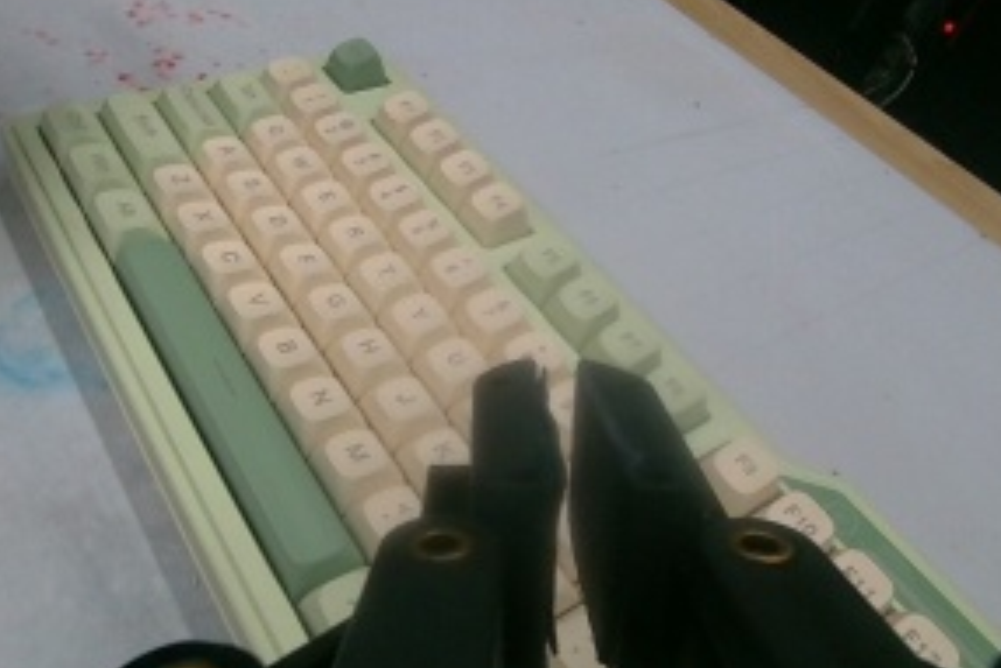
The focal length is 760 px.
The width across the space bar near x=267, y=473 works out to 0.017m.
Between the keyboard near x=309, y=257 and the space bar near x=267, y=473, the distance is 0.075m.
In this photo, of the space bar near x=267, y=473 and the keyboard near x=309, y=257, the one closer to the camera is the space bar.
